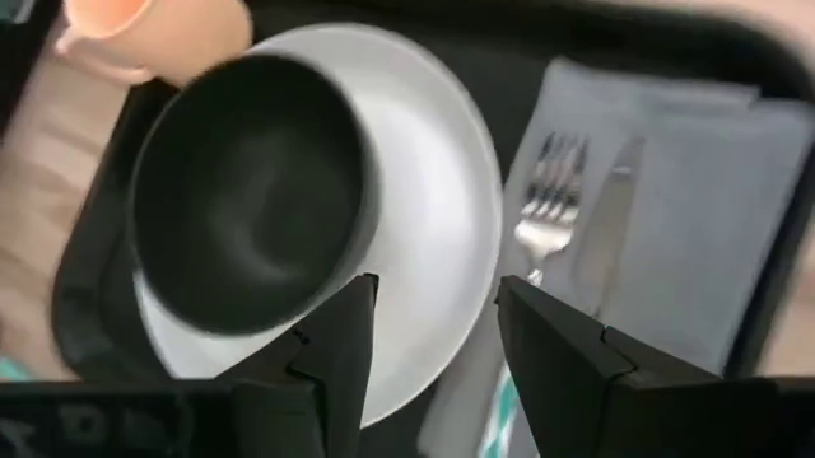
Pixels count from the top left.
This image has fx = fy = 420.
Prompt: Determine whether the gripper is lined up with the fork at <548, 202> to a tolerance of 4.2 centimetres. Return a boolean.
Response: False

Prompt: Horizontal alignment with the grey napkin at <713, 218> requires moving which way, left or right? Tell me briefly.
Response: Right, no doubt.

